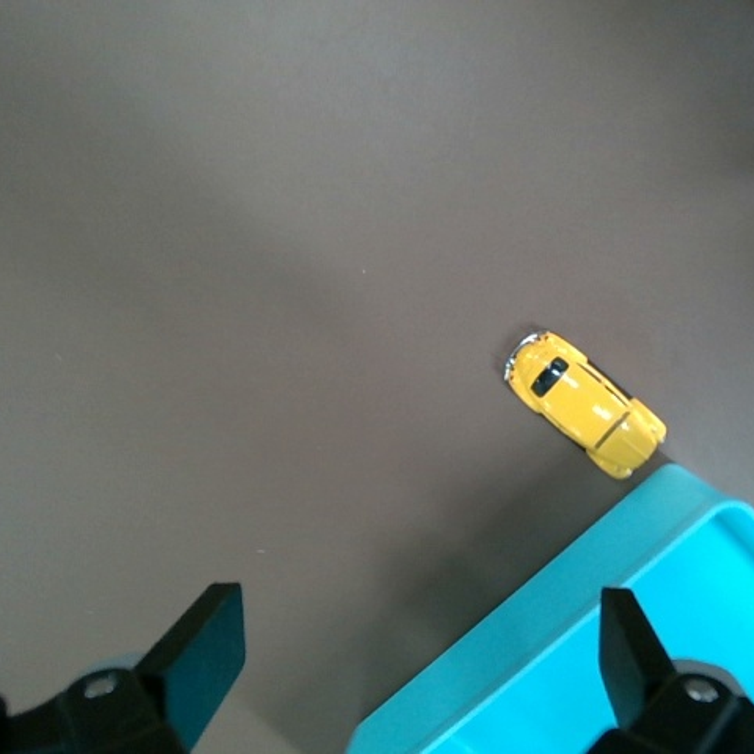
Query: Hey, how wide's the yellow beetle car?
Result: 0.042 m
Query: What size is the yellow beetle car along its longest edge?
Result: 0.108 m
